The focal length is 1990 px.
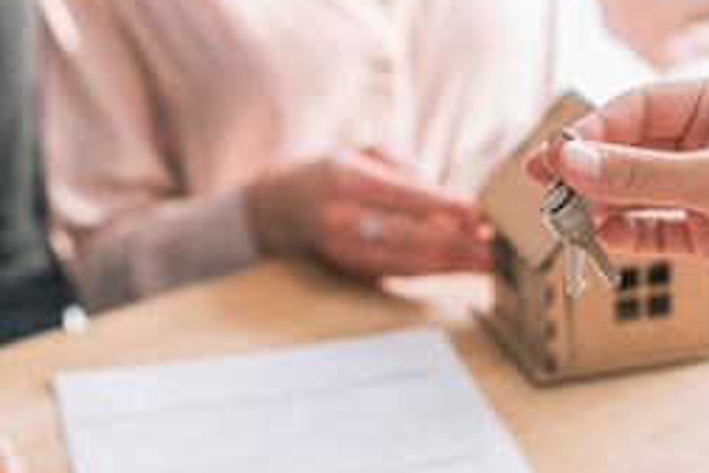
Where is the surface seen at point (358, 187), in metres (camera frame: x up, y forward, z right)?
(0.04, 1.61, 0.00)

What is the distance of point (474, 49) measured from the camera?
1942mm

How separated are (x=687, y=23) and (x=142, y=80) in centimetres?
56

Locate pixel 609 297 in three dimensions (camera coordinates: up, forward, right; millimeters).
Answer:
(-43, 1423, 180)

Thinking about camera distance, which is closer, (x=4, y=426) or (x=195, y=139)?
(x=4, y=426)

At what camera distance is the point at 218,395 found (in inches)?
56.6

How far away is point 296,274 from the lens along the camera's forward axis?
5.38ft

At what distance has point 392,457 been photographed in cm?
135

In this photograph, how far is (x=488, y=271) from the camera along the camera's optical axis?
1604 mm

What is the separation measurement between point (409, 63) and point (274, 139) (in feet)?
0.52

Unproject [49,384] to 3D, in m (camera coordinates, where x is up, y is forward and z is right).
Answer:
(-0.11, 1.47, -0.23)

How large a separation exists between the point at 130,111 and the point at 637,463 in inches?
28.6

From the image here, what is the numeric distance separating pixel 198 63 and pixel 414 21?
8.6 inches

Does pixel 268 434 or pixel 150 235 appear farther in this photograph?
pixel 150 235

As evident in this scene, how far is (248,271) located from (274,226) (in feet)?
0.20

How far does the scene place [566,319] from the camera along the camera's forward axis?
142cm

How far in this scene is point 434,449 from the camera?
136 cm

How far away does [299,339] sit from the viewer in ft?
5.02

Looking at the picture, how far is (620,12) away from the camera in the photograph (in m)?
2.12

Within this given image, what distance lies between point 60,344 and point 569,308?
1.30 feet

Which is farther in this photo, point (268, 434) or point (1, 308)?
point (1, 308)
